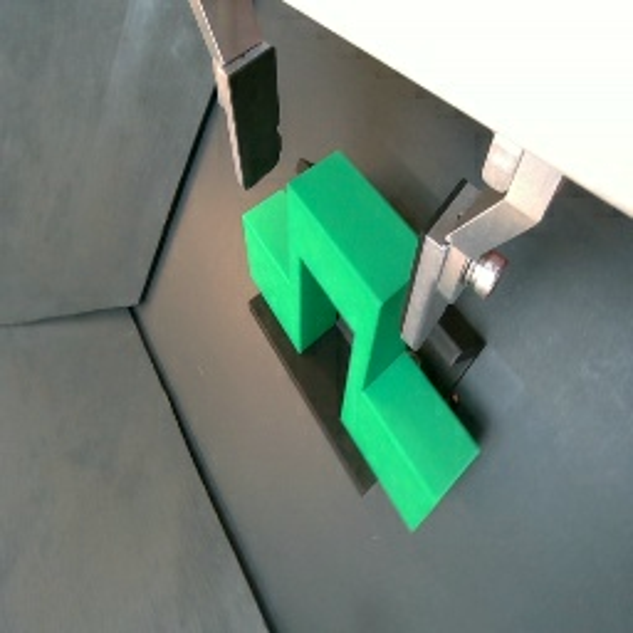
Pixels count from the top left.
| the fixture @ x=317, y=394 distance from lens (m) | 0.236 |
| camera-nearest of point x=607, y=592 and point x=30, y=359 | point x=607, y=592 |
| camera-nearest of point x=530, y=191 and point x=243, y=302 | point x=530, y=191 |
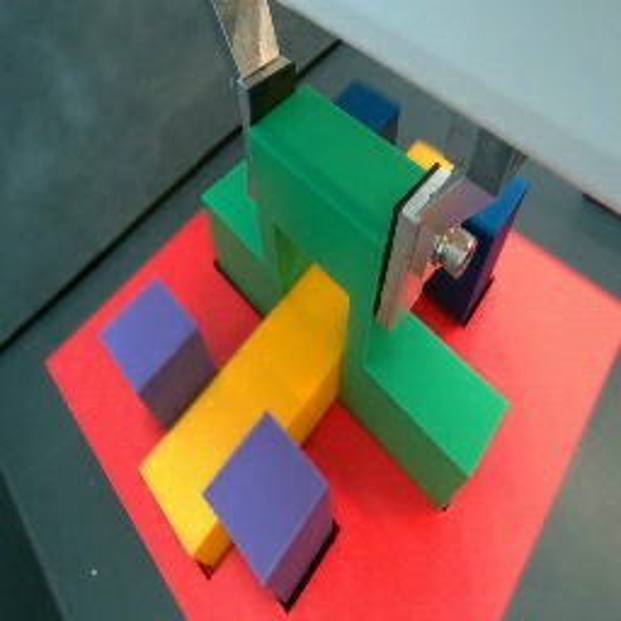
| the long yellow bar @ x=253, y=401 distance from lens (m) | 0.164 |
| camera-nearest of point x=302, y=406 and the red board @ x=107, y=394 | point x=302, y=406 |
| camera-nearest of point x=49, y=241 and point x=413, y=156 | point x=413, y=156 |
